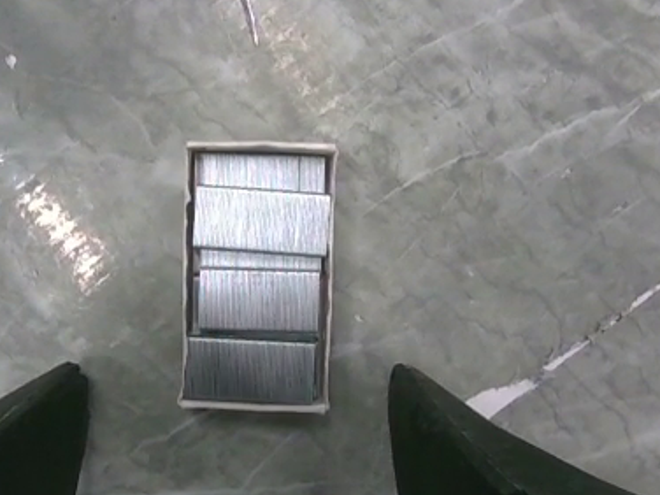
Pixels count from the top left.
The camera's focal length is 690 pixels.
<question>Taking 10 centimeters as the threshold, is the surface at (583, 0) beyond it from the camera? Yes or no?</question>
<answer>yes</answer>
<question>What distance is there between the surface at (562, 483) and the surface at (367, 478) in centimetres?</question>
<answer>7.4</answer>
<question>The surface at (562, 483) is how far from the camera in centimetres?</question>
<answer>8.5</answer>
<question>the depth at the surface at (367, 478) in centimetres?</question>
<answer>15.3</answer>
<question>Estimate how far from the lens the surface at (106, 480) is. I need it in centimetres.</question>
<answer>14.7</answer>
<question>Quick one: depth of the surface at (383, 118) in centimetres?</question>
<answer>15.1</answer>
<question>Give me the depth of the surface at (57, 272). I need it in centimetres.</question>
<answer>14.5</answer>
